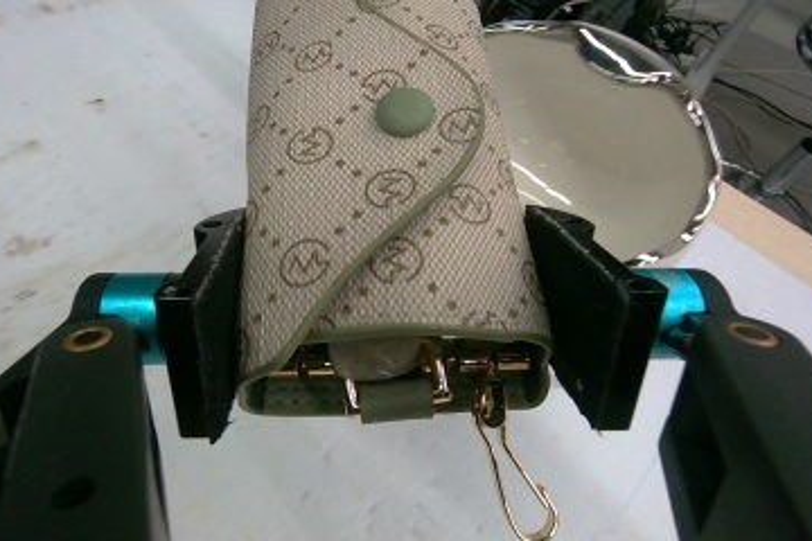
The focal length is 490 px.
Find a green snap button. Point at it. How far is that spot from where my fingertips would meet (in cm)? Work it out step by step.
Where the fingertips would meet: at (387, 298), depth ~ 11.2 cm
Green snap button: at (404, 107), depth ~ 10.2 cm
Forward = object depth - fingertip depth = 10.2 - 11.2 = -1.0 cm
Right of the fingertips ~ 0.3 cm
Down from the fingertips ~ -4.1 cm
Distance = sqrt(forward**2 + right**2 + down**2) = sqrt((-1.0)**2 + 0.3**2 + (-4.1)**2) = 4.2 cm
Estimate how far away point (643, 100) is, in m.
0.192
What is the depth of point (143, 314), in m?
0.082
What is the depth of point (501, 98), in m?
0.233
